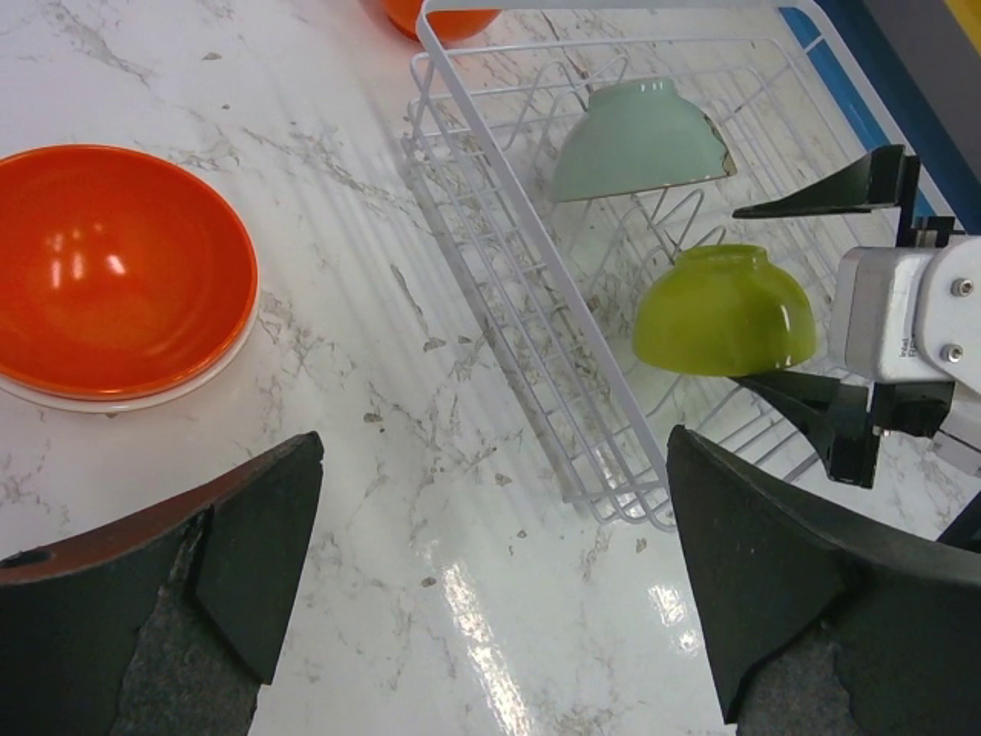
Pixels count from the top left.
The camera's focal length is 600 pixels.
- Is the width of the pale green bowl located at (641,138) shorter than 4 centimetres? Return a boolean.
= False
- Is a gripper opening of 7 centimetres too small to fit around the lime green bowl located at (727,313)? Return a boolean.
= True
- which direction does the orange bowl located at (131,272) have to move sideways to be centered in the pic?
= right
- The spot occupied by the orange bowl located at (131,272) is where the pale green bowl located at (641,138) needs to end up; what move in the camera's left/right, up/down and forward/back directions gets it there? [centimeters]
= 25.7 to the left, then 8.4 down, then 5.5 back
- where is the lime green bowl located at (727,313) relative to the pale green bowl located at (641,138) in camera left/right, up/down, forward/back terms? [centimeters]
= 4.6 to the right, then 10.0 down, then 0.7 back
